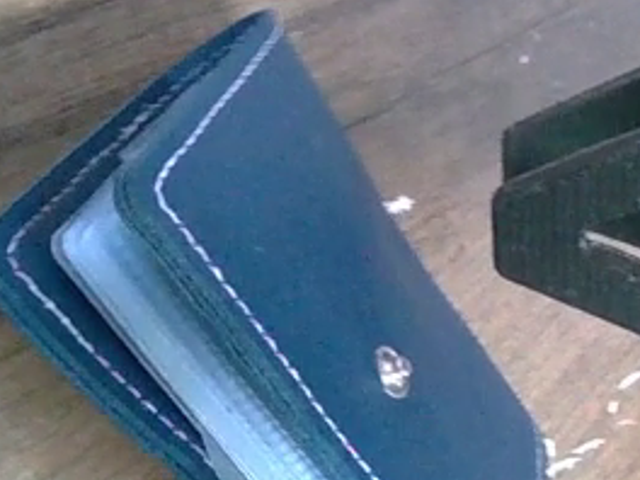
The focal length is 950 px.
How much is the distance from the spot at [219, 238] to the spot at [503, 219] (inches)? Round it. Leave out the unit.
2
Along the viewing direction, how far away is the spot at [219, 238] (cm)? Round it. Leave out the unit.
12
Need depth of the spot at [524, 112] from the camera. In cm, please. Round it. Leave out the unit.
23
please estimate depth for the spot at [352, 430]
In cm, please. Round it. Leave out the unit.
13
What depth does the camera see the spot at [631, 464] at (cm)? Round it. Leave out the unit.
25
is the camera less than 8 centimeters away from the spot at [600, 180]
Nope.
